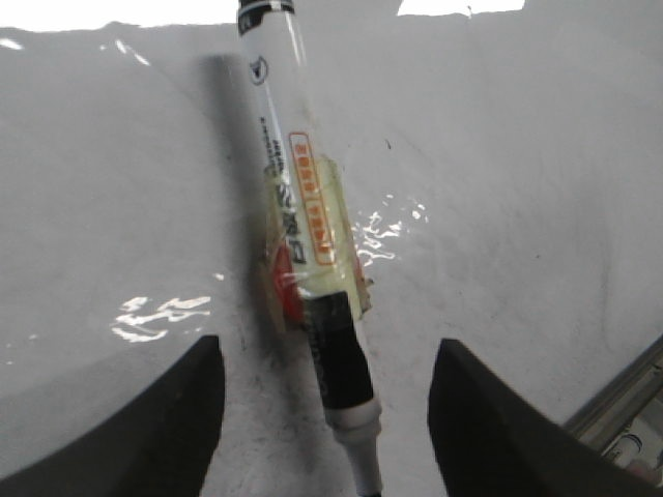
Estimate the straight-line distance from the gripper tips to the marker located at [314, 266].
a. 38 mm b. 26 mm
b

